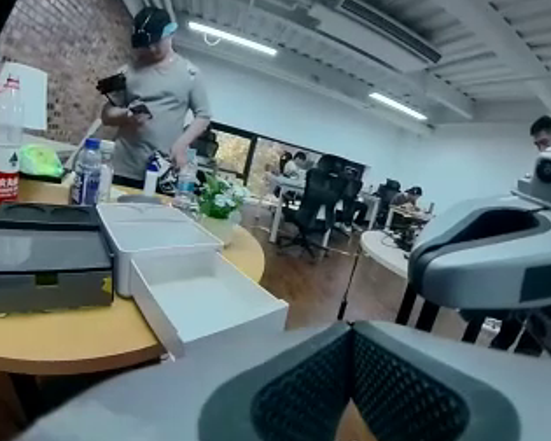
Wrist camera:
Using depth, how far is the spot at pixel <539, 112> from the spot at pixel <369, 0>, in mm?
3037

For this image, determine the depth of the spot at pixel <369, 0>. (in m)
2.166

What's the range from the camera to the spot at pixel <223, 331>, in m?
0.327

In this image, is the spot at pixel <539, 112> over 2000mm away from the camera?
Yep.

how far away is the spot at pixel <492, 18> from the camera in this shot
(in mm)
1476

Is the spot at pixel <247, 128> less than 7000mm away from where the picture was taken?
Yep.

